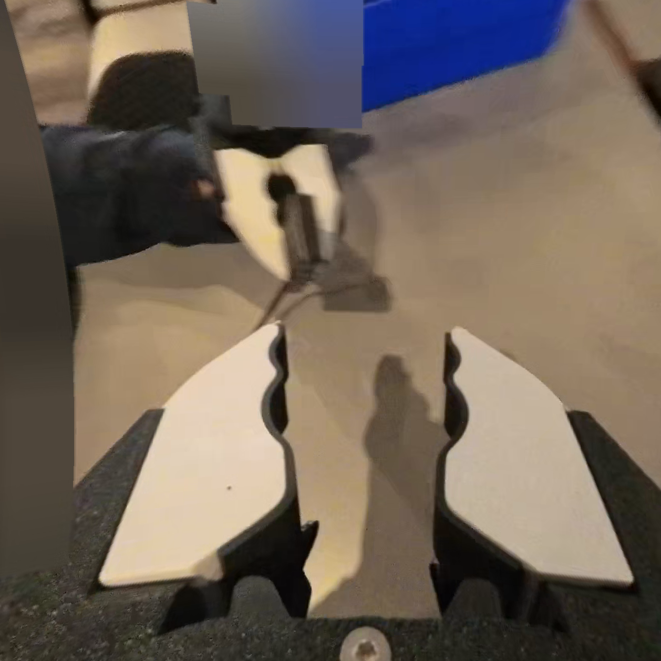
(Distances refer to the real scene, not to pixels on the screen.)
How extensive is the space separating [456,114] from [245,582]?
0.49m

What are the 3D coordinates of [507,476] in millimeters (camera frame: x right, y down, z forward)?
(32, 26, 71)

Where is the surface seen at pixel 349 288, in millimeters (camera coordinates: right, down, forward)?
(19, -34, 371)

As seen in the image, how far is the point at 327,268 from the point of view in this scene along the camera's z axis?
0.38 meters

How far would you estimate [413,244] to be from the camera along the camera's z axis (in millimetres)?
383

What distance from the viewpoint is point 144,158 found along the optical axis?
0.36m

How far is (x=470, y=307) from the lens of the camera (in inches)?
13.63

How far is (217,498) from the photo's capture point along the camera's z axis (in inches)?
2.81

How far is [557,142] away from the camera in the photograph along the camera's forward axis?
411 mm

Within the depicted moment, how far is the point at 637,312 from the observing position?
1.055ft

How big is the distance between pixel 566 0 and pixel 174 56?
411 mm

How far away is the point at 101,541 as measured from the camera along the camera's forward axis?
0.07m

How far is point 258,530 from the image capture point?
2.57 inches

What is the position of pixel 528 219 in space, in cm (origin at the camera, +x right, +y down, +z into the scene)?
(18.1, -9.9, 37.7)
